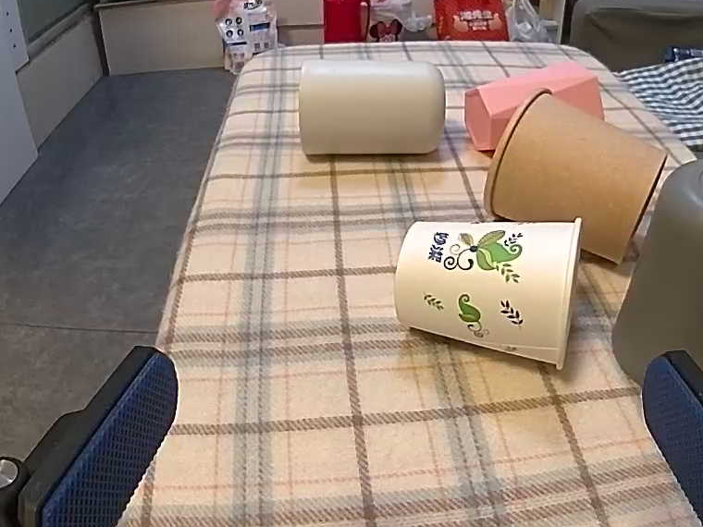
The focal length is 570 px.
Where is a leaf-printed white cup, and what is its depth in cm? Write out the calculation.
Location: (473, 283)
Edges: (476, 344), (492, 222)
Apparent size = sqrt((492 - 476)^2 + (344 - 222)^2) = 123 px
Real size: about 5.6 cm
Depth = focal length * real size / apparent size = 570 * 5.6 / 123 = 26.0 cm
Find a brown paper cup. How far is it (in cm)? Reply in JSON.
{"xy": [560, 165], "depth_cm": 30.6}
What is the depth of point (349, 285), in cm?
31.4
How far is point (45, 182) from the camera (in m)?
1.304
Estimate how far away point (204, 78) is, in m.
1.860
